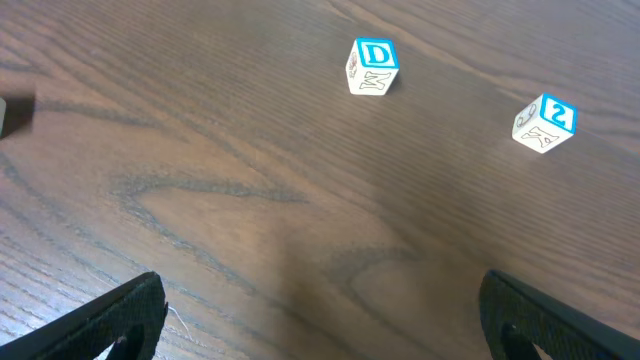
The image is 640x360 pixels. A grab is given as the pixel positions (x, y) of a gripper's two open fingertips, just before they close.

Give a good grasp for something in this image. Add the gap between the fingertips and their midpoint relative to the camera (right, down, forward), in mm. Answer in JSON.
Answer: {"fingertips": [[507, 114], [564, 143]], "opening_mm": 52, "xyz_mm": [182, -41, 268]}

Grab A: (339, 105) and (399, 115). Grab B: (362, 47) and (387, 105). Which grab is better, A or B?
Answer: B

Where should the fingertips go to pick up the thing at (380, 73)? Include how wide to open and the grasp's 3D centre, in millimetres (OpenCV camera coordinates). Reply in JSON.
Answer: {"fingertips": [[335, 72], [398, 76]], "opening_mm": 53, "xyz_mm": [40, -83, 259]}

